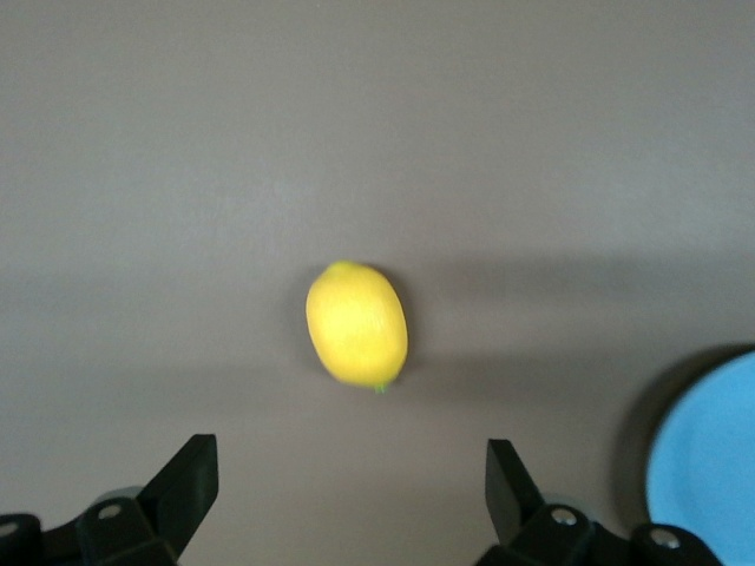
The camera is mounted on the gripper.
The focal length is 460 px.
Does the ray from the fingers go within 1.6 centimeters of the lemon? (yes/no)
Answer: No
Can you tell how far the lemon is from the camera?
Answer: 28.2 centimeters
